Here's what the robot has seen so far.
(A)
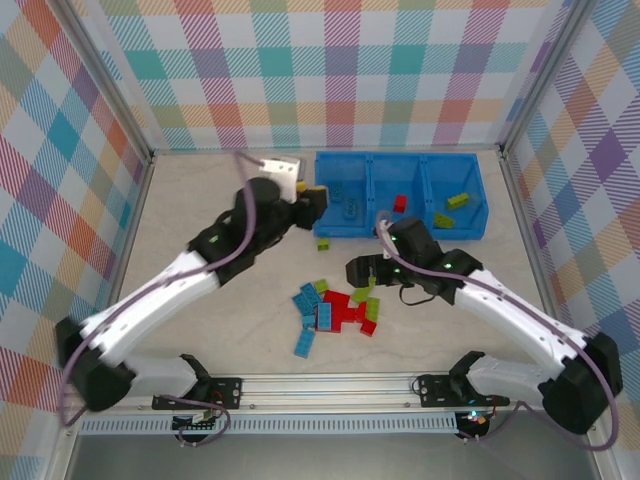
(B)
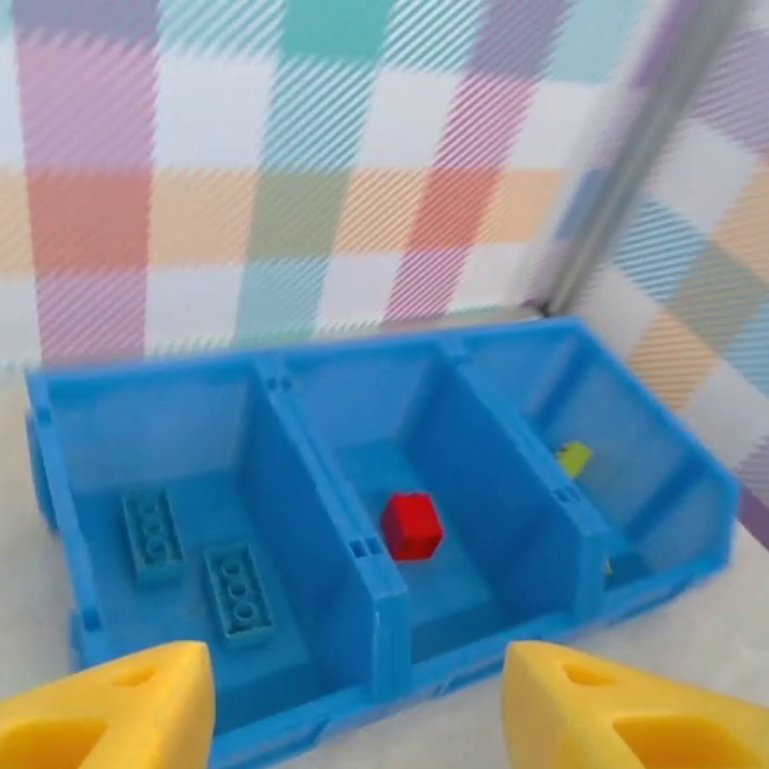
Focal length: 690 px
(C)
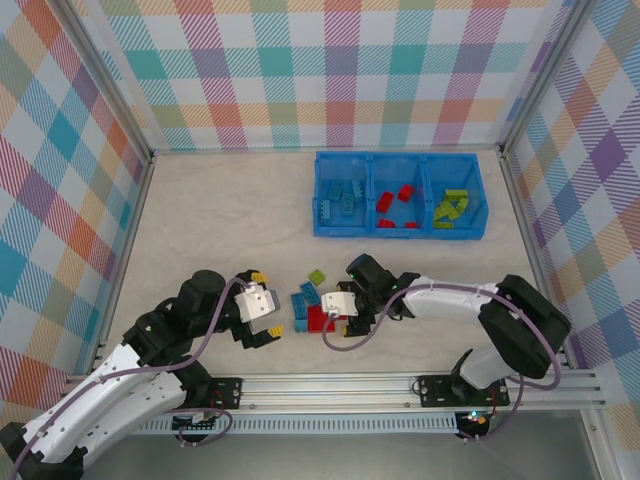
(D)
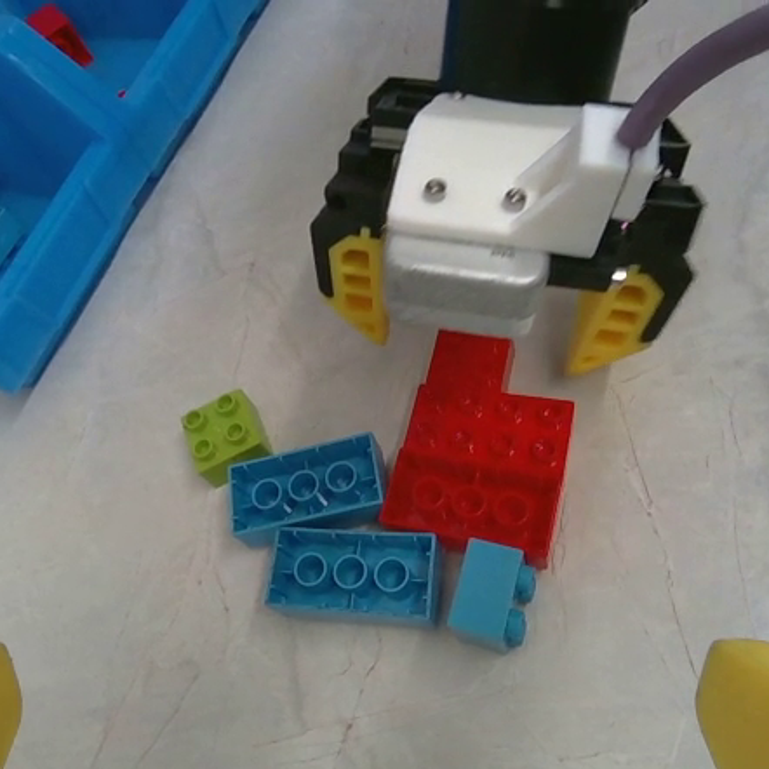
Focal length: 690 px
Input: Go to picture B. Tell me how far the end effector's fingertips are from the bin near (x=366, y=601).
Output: ~11.0 inches
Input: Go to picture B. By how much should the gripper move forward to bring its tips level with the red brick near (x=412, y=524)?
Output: ~13.8 inches
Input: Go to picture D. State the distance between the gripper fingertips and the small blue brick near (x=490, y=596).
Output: ~5.8 inches
